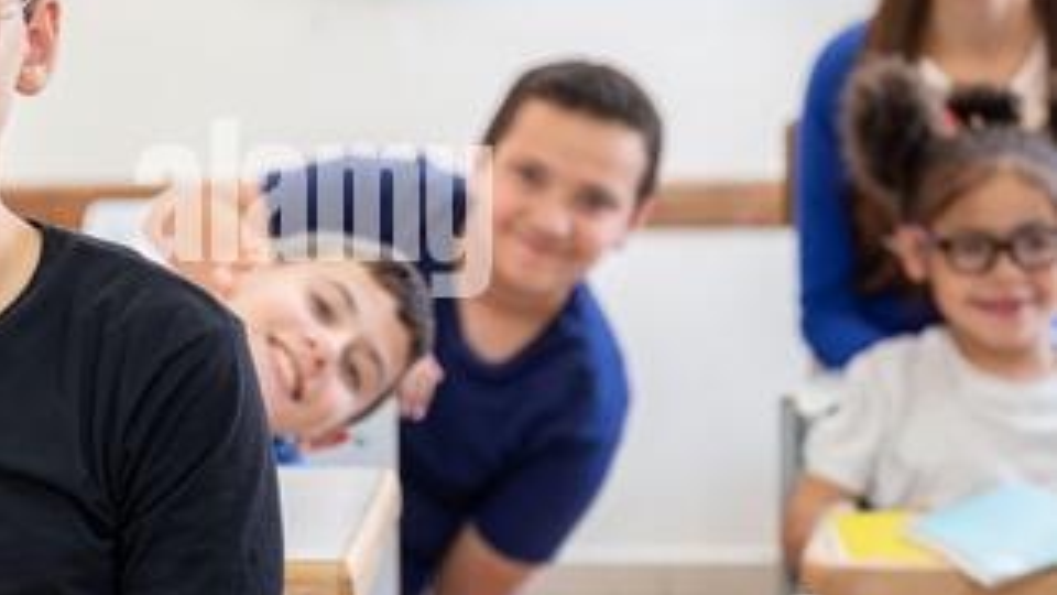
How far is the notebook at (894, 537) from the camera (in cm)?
266.7
